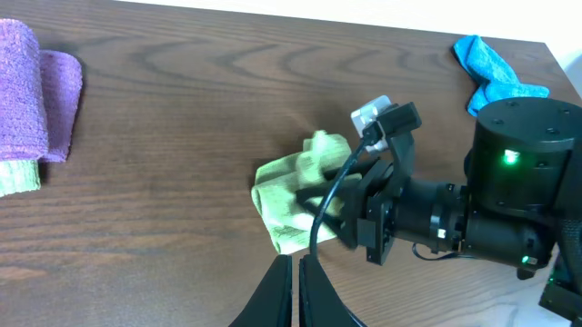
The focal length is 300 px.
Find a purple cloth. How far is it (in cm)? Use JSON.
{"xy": [23, 114], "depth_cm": 24.7}
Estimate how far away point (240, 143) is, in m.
0.38
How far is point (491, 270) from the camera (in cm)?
43.8
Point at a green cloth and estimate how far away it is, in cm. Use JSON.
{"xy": [19, 171], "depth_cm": 26.5}
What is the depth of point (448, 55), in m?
0.62
